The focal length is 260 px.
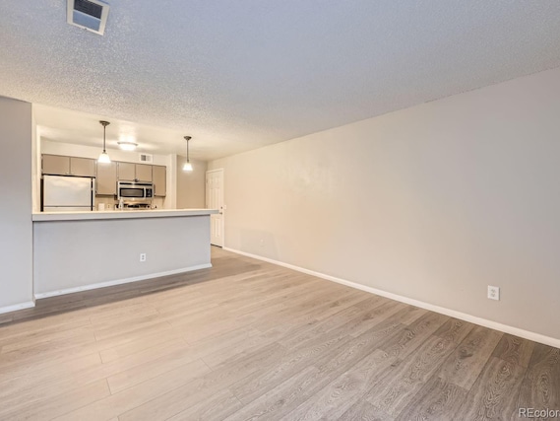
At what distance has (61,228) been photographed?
3.17m

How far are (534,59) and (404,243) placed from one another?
198 cm

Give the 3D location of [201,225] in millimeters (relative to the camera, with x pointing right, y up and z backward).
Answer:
(-1428, -266, -4553)

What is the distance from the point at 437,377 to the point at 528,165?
6.61 ft

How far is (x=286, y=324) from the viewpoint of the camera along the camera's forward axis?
8.38ft

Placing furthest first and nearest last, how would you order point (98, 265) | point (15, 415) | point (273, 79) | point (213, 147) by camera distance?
point (213, 147)
point (98, 265)
point (273, 79)
point (15, 415)

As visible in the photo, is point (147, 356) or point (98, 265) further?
point (98, 265)

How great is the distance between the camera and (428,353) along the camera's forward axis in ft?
7.10

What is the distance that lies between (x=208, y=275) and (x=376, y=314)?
99.6 inches

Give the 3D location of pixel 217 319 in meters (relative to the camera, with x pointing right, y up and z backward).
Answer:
(-0.65, -1.12, -2.61)

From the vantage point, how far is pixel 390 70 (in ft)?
7.45

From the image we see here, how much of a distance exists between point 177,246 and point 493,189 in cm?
423

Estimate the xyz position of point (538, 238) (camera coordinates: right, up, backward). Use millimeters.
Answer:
(2273, -244, -2402)

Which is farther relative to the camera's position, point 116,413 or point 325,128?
point 325,128

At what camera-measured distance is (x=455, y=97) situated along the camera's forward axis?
2.81m

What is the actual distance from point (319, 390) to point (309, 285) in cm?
209

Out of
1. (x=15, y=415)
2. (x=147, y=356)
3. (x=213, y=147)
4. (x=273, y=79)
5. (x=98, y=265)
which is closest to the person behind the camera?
(x=15, y=415)

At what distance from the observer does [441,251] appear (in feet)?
9.67

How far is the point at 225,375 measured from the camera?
180 centimetres

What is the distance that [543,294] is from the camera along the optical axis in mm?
2388

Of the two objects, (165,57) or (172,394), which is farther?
(165,57)

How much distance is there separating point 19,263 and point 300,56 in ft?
11.9

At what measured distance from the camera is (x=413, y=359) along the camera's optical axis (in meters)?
2.08
